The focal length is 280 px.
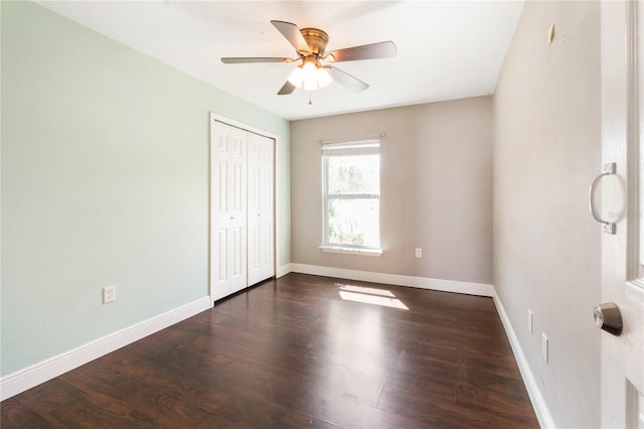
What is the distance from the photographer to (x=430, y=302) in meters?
3.19

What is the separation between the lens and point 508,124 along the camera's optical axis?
236cm

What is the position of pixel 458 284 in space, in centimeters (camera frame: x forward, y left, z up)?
(353, -172, -88)

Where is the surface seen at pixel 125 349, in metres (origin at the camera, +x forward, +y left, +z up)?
(2.22, 1.57, -1.08)

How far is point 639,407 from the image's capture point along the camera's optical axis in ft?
1.57

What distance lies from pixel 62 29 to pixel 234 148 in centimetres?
173

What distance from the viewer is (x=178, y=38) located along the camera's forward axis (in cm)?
221

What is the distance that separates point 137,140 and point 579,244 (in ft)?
9.74

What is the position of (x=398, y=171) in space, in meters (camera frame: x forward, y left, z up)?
(3.80, -1.05, 0.58)

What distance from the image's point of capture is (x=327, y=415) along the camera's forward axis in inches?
60.4

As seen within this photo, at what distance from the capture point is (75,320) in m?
2.02

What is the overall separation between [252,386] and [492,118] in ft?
12.0

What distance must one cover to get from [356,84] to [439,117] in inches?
68.5

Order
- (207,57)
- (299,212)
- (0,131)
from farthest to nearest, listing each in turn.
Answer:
1. (299,212)
2. (207,57)
3. (0,131)

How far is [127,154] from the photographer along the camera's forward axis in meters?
2.31

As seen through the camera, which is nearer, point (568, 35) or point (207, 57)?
point (568, 35)

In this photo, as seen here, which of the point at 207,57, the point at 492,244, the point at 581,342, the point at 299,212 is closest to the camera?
the point at 581,342

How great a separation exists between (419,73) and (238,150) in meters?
2.21

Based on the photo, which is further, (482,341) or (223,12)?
(482,341)

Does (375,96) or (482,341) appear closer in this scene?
(482,341)

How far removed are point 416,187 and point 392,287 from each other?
1.37 metres

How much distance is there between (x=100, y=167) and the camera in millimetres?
2137

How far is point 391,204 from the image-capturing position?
386cm
